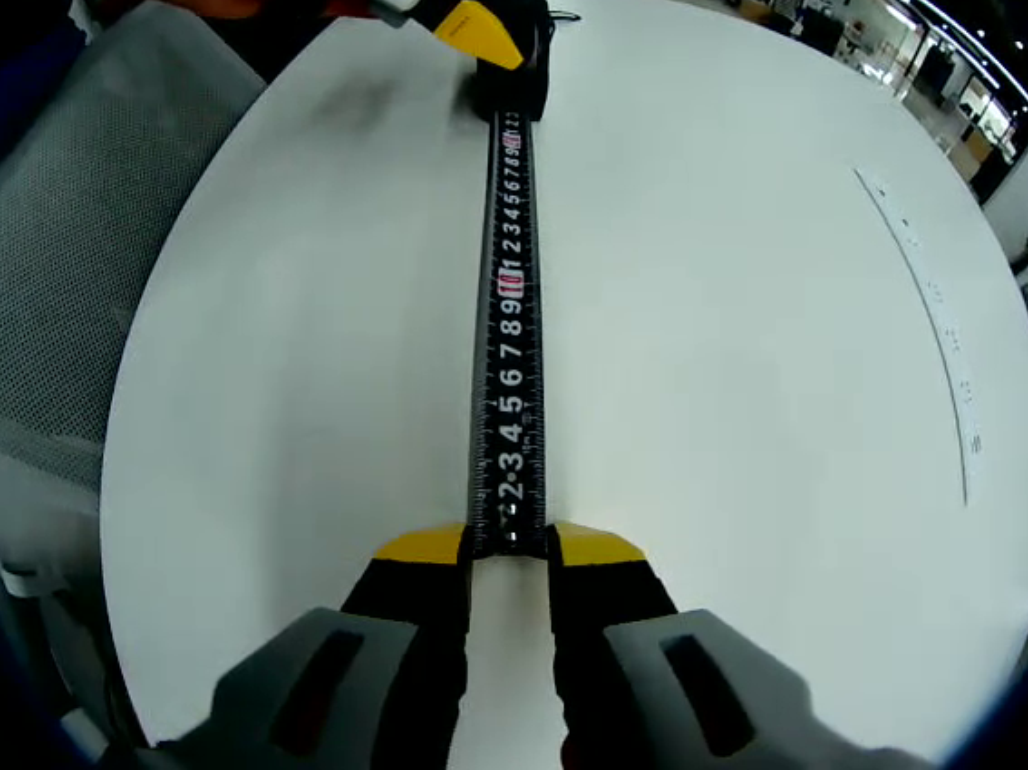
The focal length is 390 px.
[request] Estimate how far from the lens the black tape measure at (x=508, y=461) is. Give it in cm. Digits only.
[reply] 11.8
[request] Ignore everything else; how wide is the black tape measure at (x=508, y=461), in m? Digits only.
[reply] 0.022
